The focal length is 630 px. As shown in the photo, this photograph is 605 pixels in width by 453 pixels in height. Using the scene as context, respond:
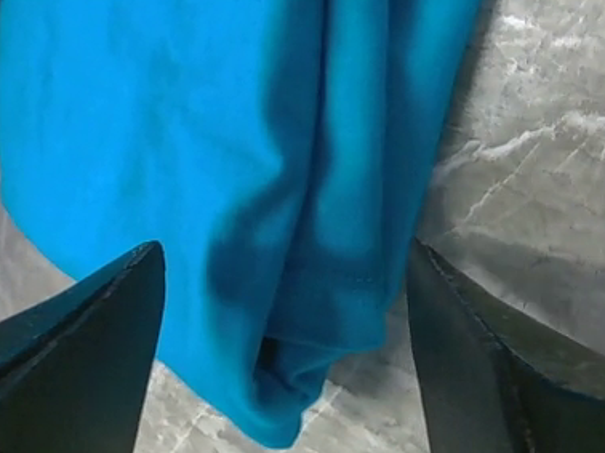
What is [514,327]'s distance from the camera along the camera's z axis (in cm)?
9.3

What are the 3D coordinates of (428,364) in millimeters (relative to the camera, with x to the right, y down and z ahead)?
(24, 26, 124)

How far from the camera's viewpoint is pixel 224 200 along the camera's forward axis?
0.151 meters

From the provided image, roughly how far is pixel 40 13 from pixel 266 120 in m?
0.149

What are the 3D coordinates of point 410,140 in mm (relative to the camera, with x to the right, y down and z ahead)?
(25, -20, 147)

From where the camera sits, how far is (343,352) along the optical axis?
169 mm

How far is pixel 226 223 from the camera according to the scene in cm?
15.0

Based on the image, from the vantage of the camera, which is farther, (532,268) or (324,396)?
(324,396)

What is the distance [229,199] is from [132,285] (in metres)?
0.036

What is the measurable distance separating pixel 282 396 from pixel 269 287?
0.033 metres

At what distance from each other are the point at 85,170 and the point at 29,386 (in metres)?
0.162

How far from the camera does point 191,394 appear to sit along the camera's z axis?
273 millimetres

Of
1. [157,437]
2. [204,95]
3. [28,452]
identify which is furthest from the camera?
[157,437]

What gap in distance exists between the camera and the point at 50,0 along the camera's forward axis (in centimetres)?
23.1

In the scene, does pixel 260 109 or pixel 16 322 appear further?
pixel 260 109

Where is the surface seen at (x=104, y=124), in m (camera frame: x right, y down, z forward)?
(-0.068, -0.036, 0.216)

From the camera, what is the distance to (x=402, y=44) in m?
0.138

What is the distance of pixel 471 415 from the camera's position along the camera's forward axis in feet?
0.303

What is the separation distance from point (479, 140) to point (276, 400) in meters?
0.083

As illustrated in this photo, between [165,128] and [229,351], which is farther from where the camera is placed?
[165,128]

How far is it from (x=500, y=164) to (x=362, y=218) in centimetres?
3.4

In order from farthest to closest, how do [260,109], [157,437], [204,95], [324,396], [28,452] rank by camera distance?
[157,437], [324,396], [204,95], [260,109], [28,452]

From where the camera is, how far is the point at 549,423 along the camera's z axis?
6.2 cm
